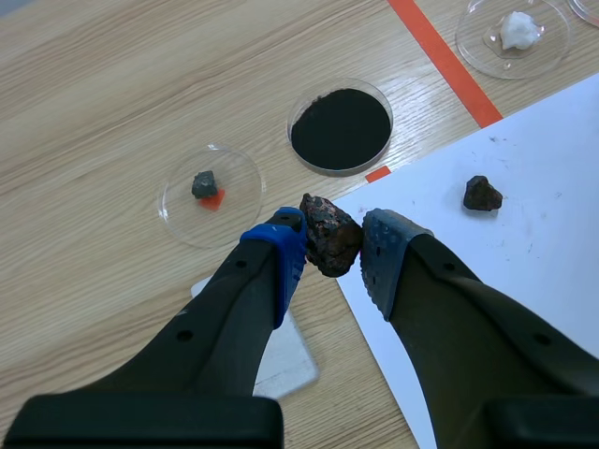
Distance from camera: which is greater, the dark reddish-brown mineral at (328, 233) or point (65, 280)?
Point (65, 280).
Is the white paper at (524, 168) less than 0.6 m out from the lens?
Yes.
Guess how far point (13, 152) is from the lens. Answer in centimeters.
Approximately 36.2 cm.
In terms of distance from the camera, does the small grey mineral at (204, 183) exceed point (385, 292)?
Yes.
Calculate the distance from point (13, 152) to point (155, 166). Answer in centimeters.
Approximately 15.8 cm.
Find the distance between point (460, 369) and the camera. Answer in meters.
Approximately 0.089 m.
